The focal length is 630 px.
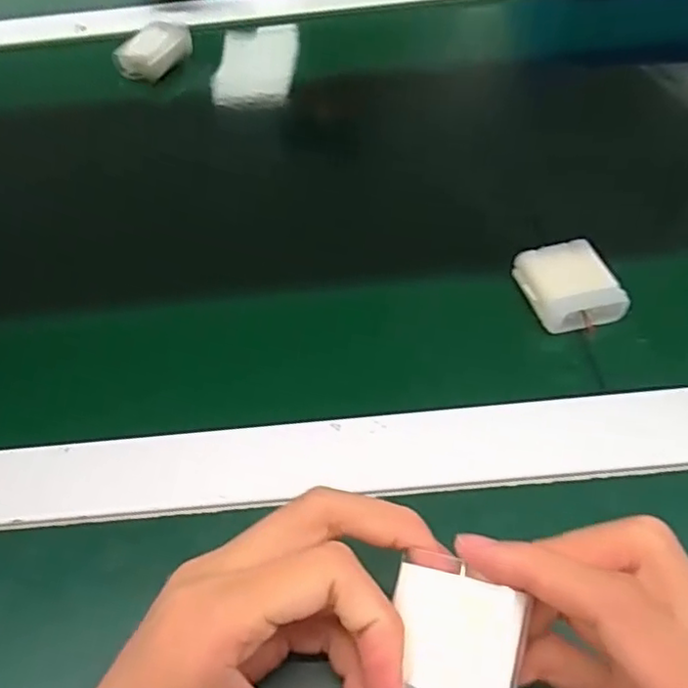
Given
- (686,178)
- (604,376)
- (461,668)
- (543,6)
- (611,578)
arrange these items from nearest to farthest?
(611,578), (461,668), (604,376), (543,6), (686,178)

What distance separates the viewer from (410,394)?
35.2cm

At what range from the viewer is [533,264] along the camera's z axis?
1.181 ft

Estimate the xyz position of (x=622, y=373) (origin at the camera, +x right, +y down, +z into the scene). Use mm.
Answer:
(140, 16, 331)

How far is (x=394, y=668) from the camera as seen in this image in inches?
7.16

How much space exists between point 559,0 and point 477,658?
0.588 meters

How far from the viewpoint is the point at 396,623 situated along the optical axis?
0.614ft

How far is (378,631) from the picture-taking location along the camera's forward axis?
18.5 centimetres

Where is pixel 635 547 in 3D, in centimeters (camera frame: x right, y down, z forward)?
(8.4, 6.0, 18.6)

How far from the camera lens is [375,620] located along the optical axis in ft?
0.610

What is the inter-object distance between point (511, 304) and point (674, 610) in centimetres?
21.0

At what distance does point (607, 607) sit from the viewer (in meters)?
0.169

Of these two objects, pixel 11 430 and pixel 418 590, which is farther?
pixel 11 430

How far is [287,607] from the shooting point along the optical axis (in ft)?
0.599

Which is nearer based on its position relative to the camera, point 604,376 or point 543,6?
point 604,376

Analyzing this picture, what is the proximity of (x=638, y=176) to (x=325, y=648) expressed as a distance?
0.789 m

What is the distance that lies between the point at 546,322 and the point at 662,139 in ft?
1.969

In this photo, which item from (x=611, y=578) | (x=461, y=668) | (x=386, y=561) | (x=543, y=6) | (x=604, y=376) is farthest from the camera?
(x=543, y=6)

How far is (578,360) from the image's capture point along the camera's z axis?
0.338 meters

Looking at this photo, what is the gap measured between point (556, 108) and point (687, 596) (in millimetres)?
747

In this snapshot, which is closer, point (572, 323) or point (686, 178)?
point (572, 323)

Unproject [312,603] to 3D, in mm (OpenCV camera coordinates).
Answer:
(-10, 79, 186)

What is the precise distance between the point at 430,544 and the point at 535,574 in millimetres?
38
